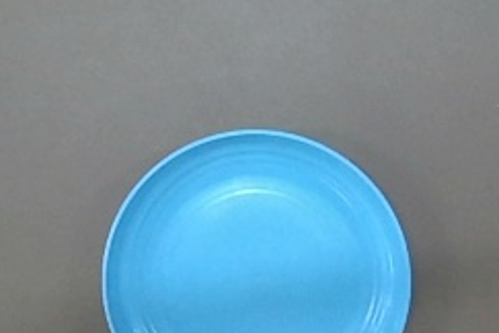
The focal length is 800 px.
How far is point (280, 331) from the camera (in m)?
0.530
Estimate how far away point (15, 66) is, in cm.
52.2
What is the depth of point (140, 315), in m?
0.524
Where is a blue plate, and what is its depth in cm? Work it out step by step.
Location: (257, 260)
Endpoints: (103, 281), (409, 281)
Size in the image = 409 - 103 = 306 px
Real size ≈ 19.6 cm
Depth = focal length * real size / size in the image = 800 * 19.6 / 306 = 51.2 cm
